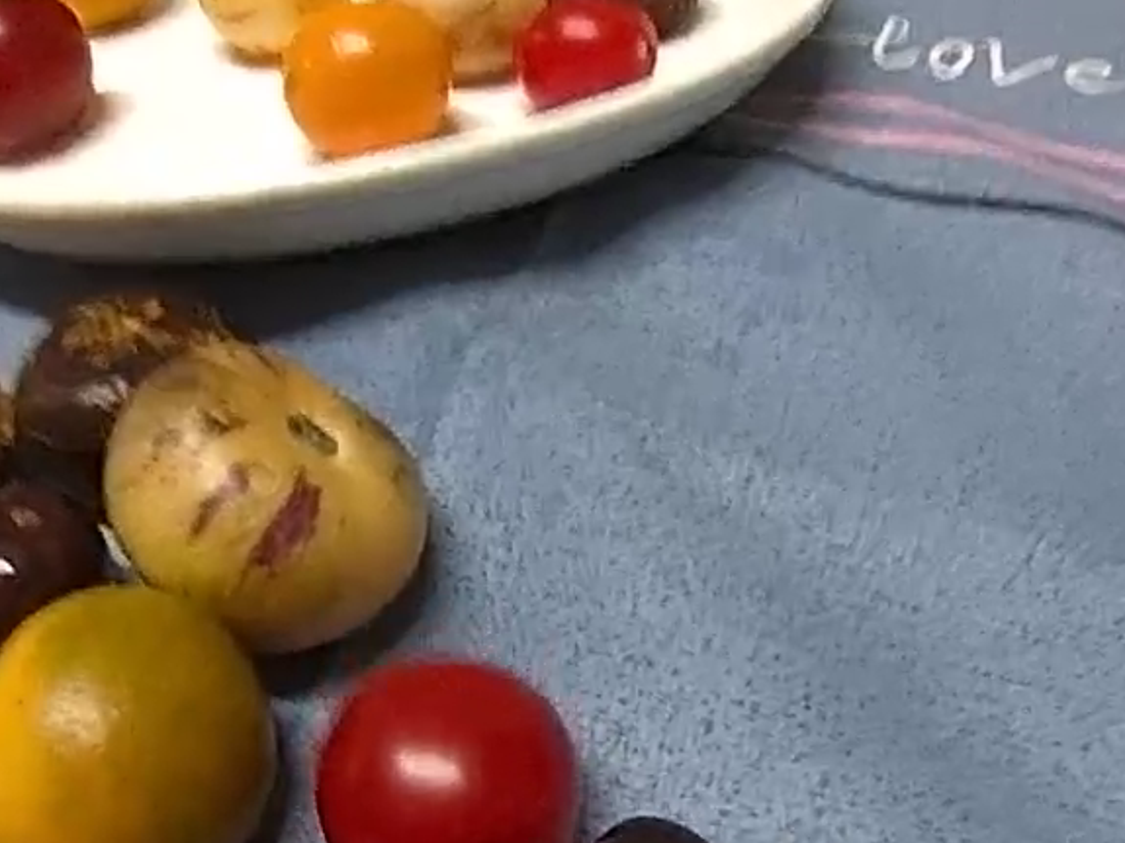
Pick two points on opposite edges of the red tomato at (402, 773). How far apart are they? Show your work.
Physical size ~ 3.0 cm
Opposite edges: (312, 796), (569, 733)
Size in pixels = sqrt((569 - 312)**2 + (796 - 733)**2) = 265 px
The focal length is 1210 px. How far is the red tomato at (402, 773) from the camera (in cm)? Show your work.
Distance = focal length * physical size / size in pixels = 1210 * 3.0 / 265 = 13.7 cm
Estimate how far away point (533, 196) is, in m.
0.215
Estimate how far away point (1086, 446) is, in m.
0.190
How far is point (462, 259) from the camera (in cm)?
22.3
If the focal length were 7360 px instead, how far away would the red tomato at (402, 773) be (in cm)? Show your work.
Distance = focal length * physical size / size in pixels = 7360 * 3.0 / 265 = 83.3 cm
